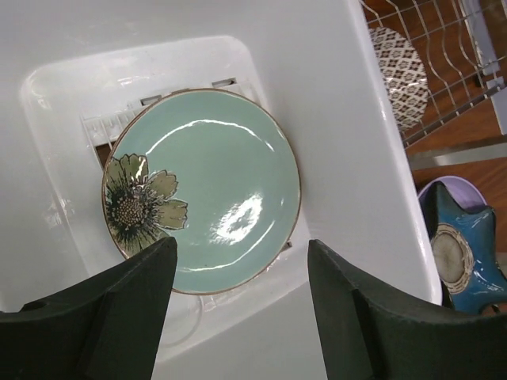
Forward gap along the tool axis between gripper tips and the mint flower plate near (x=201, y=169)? Estimated 14.8 cm.
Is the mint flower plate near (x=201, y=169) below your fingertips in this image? No.
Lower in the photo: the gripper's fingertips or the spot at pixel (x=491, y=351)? The spot at pixel (x=491, y=351) is lower in the photo.
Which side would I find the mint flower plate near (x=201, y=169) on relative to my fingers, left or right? Left.
